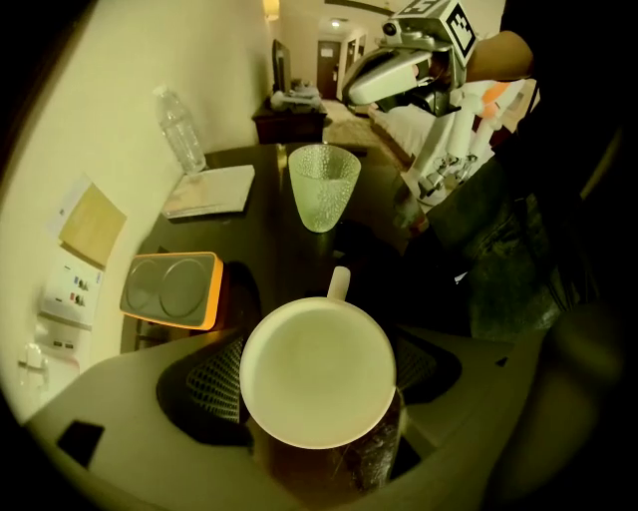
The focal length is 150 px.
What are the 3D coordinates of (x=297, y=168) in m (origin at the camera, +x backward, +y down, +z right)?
(-0.163, -0.101, -0.020)

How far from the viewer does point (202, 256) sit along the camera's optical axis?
170 mm

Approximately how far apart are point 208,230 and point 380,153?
0.45 metres

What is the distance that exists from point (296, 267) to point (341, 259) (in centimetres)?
6.0

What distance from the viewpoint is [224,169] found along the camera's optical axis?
263 millimetres

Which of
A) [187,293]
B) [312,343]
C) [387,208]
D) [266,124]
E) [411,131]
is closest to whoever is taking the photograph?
[312,343]

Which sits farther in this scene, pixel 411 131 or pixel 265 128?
pixel 411 131

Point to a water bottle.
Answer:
(180, 129)

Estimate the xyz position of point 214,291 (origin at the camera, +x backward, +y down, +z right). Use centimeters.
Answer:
(-15.7, 4.5, -11.8)

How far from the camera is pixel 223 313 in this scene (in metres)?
0.16

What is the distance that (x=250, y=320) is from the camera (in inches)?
6.16

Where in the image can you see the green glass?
(325,187)

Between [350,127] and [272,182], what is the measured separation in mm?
3046

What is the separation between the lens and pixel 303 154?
0.521ft

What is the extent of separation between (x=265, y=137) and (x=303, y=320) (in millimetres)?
1218

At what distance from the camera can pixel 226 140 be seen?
1.659ft

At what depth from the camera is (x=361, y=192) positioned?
262 mm

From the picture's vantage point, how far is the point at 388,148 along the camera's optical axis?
6.074 ft

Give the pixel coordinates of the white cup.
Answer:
[316, 371]

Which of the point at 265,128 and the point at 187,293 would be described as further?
the point at 265,128

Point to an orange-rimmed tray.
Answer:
[170,289]
